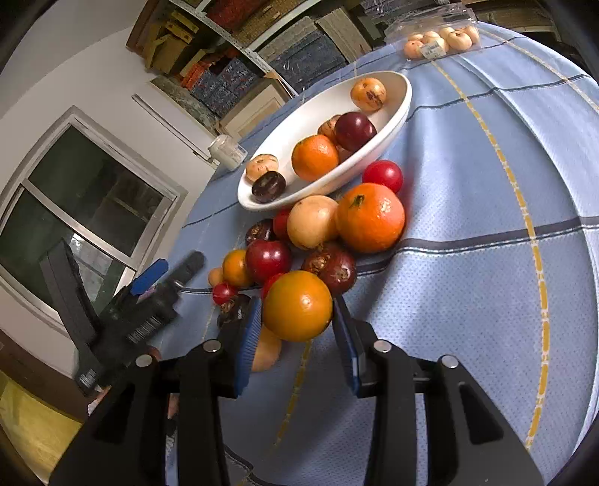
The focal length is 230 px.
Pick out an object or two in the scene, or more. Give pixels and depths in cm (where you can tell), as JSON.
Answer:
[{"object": "blue checked tablecloth", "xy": [468, 299], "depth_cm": 9.2}, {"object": "white oval bowl", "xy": [397, 123], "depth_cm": 15.0}, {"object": "orange", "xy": [298, 310], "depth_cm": 10.4}, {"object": "window", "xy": [82, 209]}, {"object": "dark red plum", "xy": [354, 131], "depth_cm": 17.6}]

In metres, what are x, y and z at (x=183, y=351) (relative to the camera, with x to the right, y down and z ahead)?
(-0.154, 0.144, 0.262)

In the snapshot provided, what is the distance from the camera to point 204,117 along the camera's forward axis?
147.5cm

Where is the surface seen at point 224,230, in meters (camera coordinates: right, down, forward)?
(-0.119, -0.026, 0.365)

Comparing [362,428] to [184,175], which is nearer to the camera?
[362,428]

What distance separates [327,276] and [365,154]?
0.094 m

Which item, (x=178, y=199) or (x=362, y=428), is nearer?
(x=362, y=428)

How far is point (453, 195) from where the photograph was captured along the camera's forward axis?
0.126m

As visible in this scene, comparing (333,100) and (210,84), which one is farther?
(210,84)

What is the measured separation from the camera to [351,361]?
0.070 metres

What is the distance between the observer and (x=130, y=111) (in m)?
1.067

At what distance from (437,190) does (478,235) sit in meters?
0.046

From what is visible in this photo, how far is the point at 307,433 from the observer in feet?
0.354

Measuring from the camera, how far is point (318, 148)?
19.3 cm

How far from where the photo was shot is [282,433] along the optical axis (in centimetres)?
11.8

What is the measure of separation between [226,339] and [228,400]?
134mm

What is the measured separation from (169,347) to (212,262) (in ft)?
0.527

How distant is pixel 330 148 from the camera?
0.195 metres
